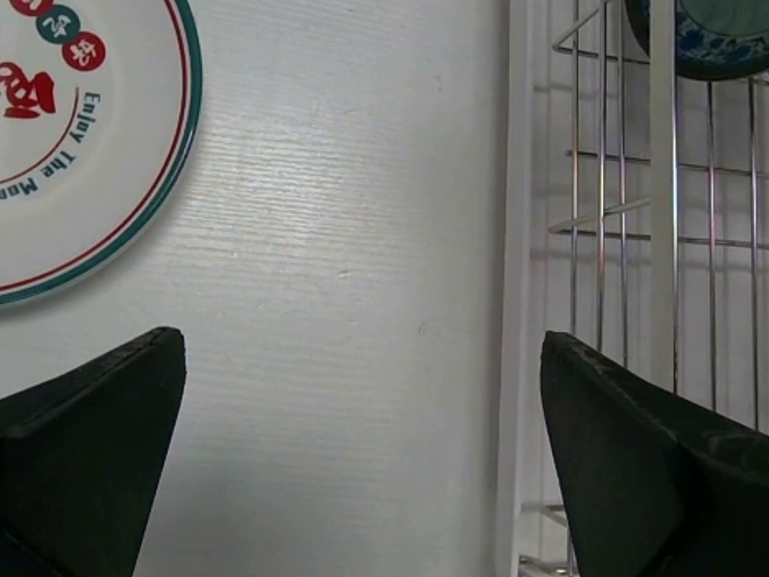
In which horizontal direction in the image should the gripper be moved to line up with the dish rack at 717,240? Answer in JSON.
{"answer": "right"}

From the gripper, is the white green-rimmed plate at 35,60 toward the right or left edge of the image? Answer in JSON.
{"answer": "left"}

